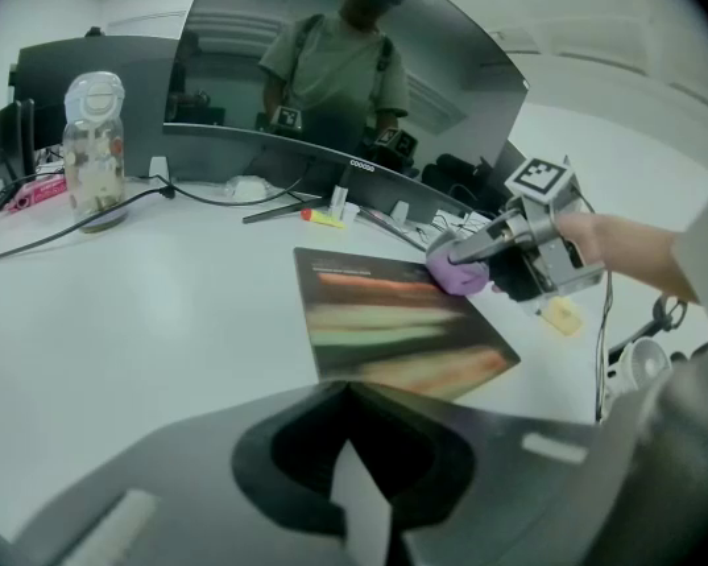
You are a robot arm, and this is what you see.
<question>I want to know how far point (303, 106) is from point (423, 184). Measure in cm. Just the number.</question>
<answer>26</answer>
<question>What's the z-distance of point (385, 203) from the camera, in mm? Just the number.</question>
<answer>484</answer>
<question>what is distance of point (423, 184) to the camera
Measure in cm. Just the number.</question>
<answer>37</answer>
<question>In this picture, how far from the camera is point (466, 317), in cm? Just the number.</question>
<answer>23</answer>
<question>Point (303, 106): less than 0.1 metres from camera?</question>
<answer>Nope</answer>
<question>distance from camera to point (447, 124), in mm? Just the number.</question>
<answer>293</answer>
